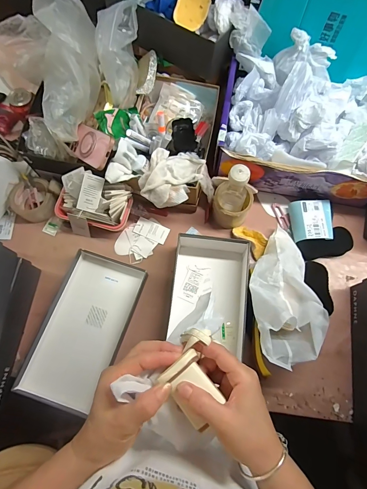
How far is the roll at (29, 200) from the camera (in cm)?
70.2
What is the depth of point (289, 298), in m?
0.530
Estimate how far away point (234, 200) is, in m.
0.596
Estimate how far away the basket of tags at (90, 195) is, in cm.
66.4
